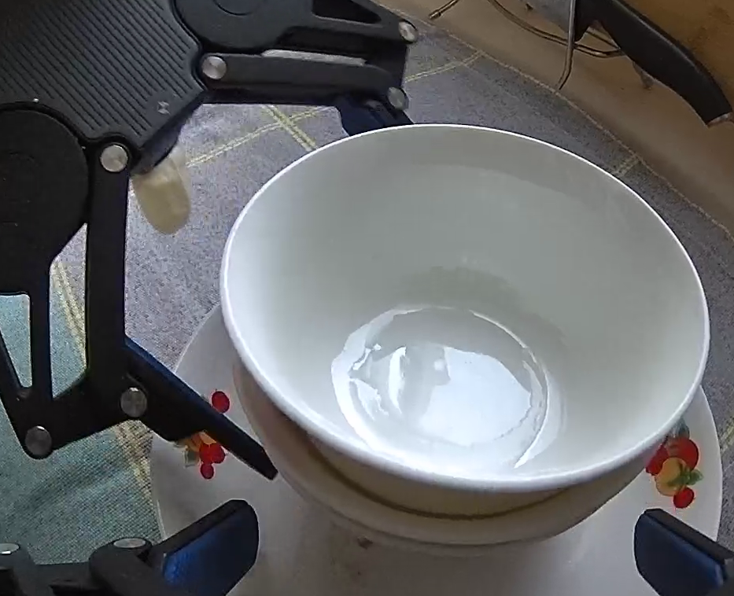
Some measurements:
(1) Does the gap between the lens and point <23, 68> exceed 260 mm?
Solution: no
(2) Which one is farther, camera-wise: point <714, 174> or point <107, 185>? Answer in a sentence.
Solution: Of point <714, 174> and point <107, 185>, the more distant from the viewpoint is point <714, 174>.
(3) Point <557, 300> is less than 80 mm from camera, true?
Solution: no
